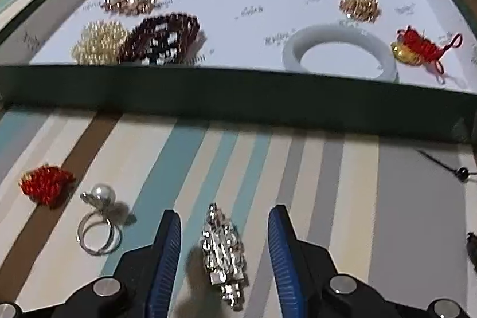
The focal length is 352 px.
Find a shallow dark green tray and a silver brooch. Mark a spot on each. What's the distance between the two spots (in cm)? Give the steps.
Shallow dark green tray: pixel (233, 92), depth ≈ 16.3 cm
Silver brooch: pixel (225, 266), depth ≈ 13.0 cm
Gap across the image ≈ 7.0 cm
Depth gap = 16.3 − 13.0 = 3.3 cm
Total distance = √(gap across the image² + depth gap²) = √(7.0² + 3.3²) = 7.7 cm
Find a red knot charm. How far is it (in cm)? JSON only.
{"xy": [420, 44], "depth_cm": 19.5}
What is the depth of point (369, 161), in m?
0.156
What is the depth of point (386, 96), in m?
0.144
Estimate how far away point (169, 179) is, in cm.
16.1
